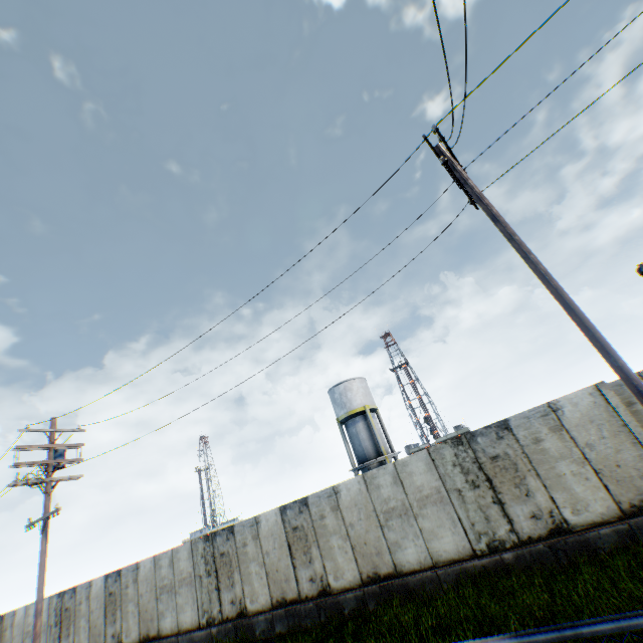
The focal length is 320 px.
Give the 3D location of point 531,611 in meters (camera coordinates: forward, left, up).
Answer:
(6.07, -3.97, -5.47)

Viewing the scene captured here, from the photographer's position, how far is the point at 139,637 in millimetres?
13672

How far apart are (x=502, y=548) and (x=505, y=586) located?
1669 mm

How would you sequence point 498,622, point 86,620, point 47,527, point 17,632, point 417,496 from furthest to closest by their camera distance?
point 17,632 > point 86,620 > point 47,527 > point 417,496 > point 498,622

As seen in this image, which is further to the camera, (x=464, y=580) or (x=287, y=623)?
(x=287, y=623)

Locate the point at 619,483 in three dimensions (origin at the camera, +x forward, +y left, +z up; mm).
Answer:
(7918, -7336, -3996)

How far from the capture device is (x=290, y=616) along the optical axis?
1082 cm

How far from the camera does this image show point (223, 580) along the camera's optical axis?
12.5 meters

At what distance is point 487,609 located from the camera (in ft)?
23.4

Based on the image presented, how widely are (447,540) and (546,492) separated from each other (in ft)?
9.90

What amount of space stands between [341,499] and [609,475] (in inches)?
298

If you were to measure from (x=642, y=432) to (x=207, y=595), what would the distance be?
15501 mm

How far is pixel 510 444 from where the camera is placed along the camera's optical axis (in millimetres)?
9211

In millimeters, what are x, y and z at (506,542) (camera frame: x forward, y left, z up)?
(8648, -4986, -5932)

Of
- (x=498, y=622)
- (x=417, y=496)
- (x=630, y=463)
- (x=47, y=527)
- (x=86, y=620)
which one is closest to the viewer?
(x=498, y=622)

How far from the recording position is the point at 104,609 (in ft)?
49.5

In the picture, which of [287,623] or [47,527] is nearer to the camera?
[287,623]

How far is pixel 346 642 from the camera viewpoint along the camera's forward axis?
25.0 feet

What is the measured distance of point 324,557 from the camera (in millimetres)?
10875

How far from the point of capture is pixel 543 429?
29.4ft

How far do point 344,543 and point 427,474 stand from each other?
3686 mm

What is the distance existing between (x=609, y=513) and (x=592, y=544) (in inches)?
33.1

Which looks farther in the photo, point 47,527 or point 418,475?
point 47,527
